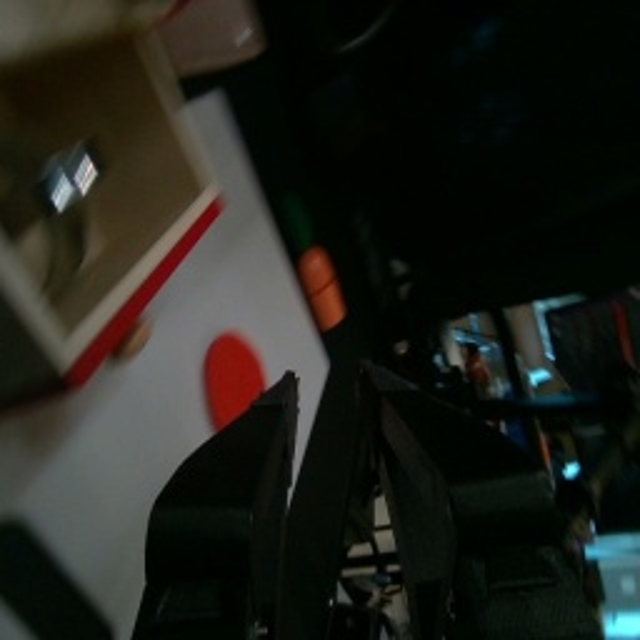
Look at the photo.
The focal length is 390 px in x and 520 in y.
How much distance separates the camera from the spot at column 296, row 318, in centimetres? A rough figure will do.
44

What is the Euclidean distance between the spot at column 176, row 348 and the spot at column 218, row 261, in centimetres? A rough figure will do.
8

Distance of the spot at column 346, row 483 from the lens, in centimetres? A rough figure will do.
48

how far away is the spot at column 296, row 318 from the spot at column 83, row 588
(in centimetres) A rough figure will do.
28

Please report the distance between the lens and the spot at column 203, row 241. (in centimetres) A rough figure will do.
32

